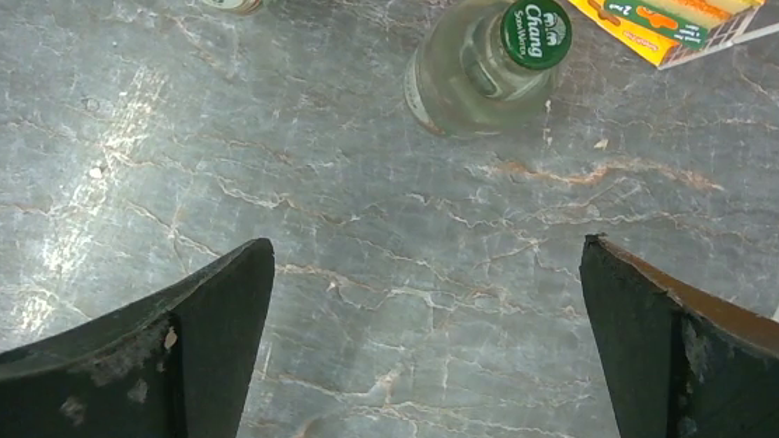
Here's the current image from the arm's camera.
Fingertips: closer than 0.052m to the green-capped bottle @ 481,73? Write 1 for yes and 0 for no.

0

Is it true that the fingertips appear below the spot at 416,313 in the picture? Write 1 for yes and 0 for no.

0

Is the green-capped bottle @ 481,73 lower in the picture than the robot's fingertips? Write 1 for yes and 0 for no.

0

